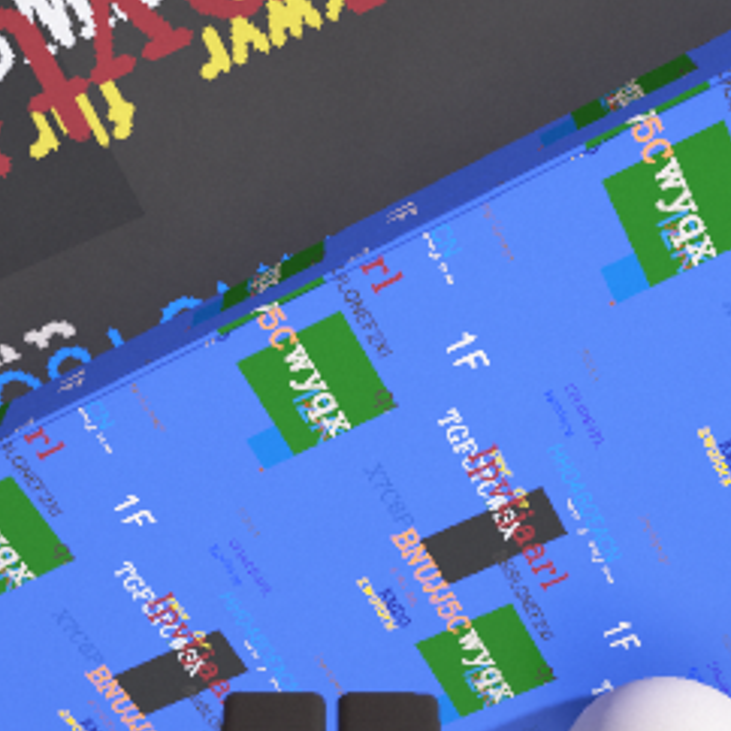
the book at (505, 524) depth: 10.0in
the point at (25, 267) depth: 9.9in
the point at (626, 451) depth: 9.7in
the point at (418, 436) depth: 9.7in
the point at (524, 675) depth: 10.5in
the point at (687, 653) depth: 10.5in
